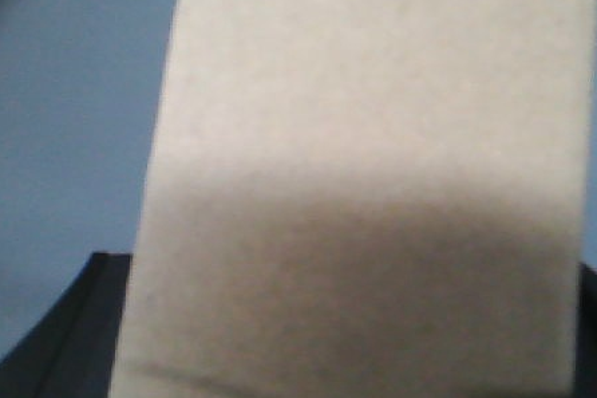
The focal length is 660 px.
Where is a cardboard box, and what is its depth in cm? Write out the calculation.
Pixel: (386, 82)
Edges: (157, 122), (586, 150)
Apparent span = √((586 - 157)² + (150 - 122)²) = 430 px
Real span ≈ 5.8 cm
Distance from the camera = focal length · real span / apparent span = 660 · 5.8 / 430 = 8.9 cm
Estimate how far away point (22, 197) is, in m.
1.02
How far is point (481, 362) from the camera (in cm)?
8.3
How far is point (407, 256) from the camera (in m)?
0.09
